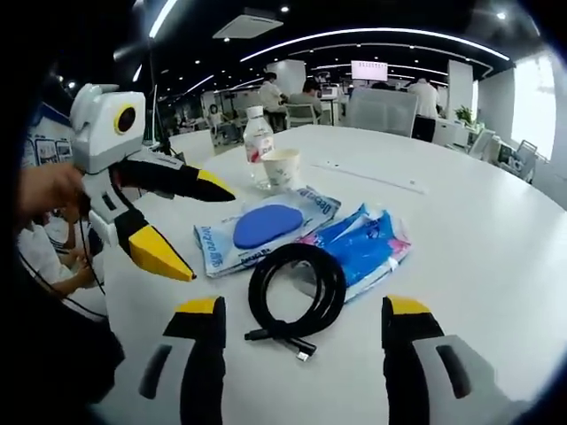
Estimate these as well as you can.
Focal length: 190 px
how far away is the bottle @ (258,142) from point (310,139)
A. 18in
B. 11in
Answer: A
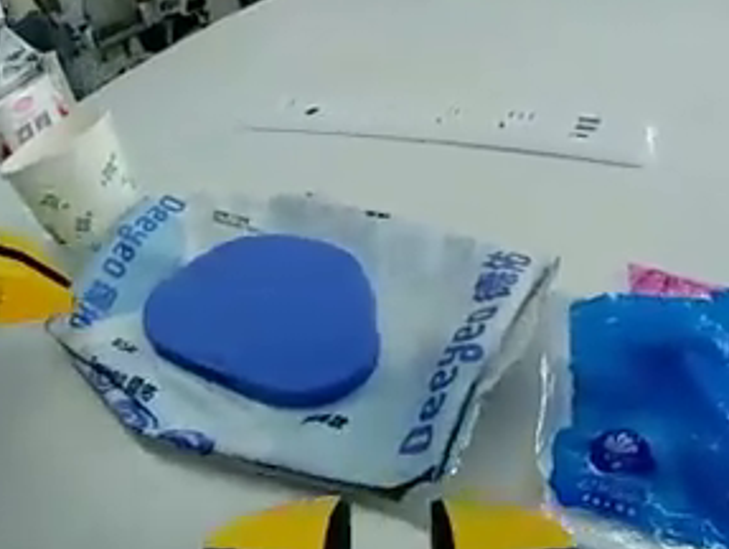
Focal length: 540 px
how far away is point (514,308) from point (499,69)
A. 19in
B. 11in
Answer: B
